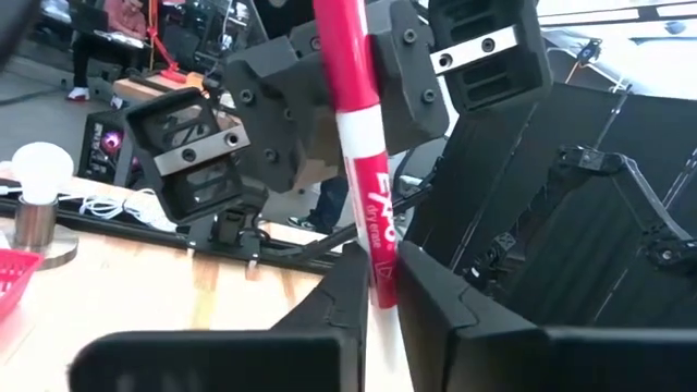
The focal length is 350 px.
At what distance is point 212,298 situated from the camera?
0.521 metres

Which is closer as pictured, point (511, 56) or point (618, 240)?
point (511, 56)

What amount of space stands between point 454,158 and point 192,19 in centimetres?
273.4

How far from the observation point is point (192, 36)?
3.259 metres

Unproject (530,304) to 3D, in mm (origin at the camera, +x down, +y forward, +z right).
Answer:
(666, 2225, 1144)

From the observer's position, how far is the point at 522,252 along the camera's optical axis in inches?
31.05

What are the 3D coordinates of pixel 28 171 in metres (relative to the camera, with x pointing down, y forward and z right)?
(-0.034, 0.426, -0.393)

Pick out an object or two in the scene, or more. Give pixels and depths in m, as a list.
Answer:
- red marker (359,163): 0.089 m

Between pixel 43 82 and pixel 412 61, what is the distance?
15.673 feet

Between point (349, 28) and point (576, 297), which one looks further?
point (576, 297)

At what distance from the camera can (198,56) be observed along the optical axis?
3.144 meters

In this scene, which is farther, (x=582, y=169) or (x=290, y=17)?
(x=582, y=169)

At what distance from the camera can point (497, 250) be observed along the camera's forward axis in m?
0.809

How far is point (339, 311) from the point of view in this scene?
64 mm

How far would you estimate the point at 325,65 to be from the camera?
83 millimetres

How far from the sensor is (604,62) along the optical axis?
3570 mm

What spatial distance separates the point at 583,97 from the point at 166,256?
247.8 cm

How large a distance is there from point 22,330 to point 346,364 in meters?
0.492
